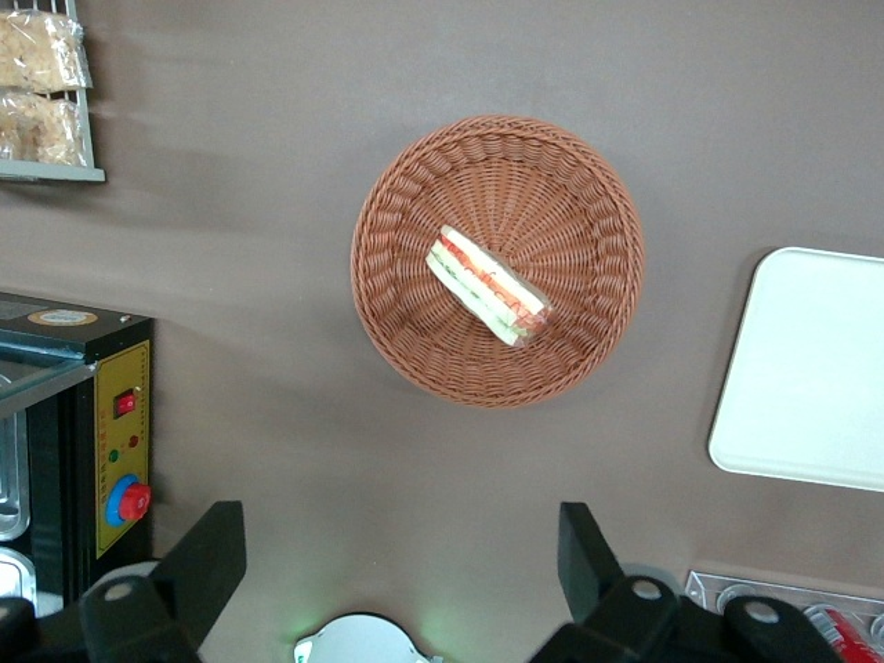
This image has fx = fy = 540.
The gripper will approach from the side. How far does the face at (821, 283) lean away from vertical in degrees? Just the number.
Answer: 90
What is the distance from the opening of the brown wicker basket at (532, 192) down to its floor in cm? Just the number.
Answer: 4.5
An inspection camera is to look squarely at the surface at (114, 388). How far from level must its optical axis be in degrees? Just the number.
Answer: 0
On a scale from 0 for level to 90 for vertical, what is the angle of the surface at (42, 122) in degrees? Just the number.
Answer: 2
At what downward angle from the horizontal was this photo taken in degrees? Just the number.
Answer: 76
